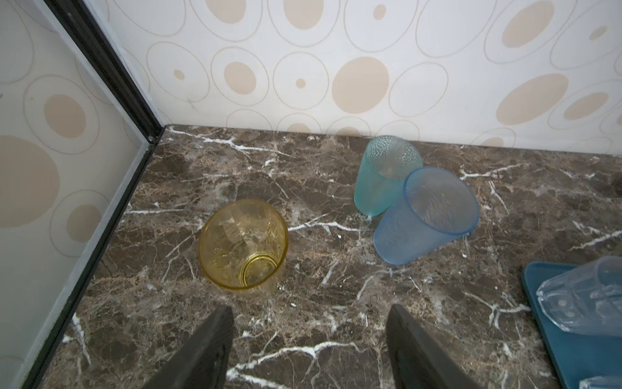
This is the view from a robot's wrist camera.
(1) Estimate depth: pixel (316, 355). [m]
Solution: 0.280 m from the camera.
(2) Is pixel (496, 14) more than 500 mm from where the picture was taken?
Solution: No.
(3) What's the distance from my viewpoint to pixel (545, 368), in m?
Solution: I'd estimate 0.287 m.
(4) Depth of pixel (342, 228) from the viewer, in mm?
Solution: Close to 371 mm.
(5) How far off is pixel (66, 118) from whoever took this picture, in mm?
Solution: About 328 mm.
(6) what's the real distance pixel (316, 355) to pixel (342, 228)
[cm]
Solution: About 17.3 cm.
